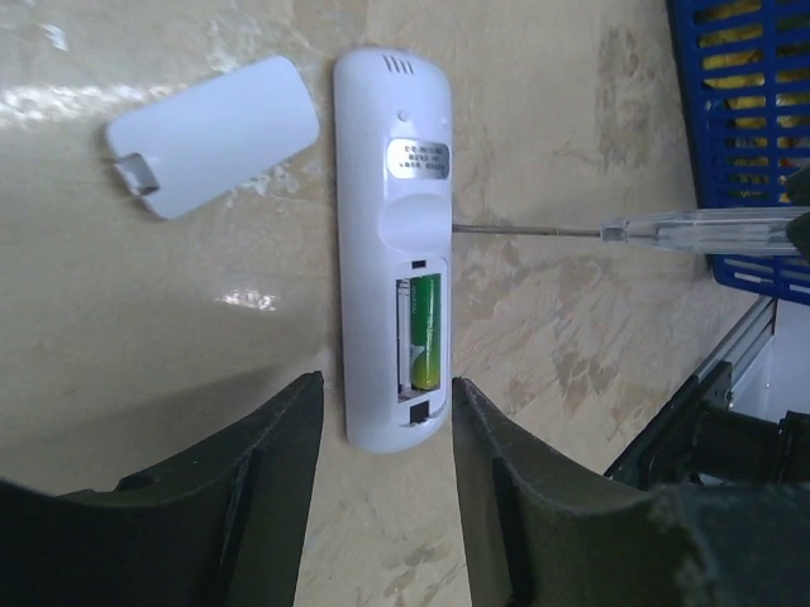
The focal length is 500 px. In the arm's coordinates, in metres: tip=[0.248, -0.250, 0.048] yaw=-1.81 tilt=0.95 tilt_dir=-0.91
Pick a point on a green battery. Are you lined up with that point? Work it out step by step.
Green battery: at (425, 287)
Going straight down, the gripper lands at: (320, 364)
Error right in the image: about 0.032 m
Error up in the image: about 0.026 m
Image right, in the arm's axes = (cos(yaw), sin(yaw)) = (cos(-1.81), sin(-1.81)) = (-0.237, -0.972)
Image up, in the arm's axes = (-sin(yaw), cos(yaw)) = (0.972, -0.237)
Move = error right * image right + error up * image up = 0.032 * (-0.237, -0.972) + 0.026 * (0.972, -0.237) = (0.018, -0.037) m
Goal = tip + move = (0.248, -0.250) + (0.018, -0.037) = (0.266, -0.287) m
Distance to move = sqrt(0.018^2 + (-0.037)^2) = 0.041 m
Lined up (within 0.02 m)? 0.041 >= 0.02, so no
